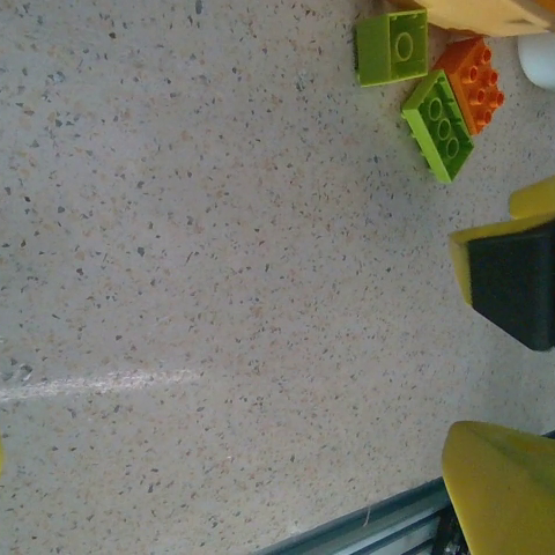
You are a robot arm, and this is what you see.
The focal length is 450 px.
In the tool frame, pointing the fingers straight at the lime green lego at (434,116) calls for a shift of 12.6 cm right and 3.7 cm up.
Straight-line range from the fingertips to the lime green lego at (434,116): 25.3 cm.
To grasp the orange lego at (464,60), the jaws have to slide right.
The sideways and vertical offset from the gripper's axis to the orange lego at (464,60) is 14.1 cm right and 6.7 cm up.
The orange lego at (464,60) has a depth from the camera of 26.0 cm.
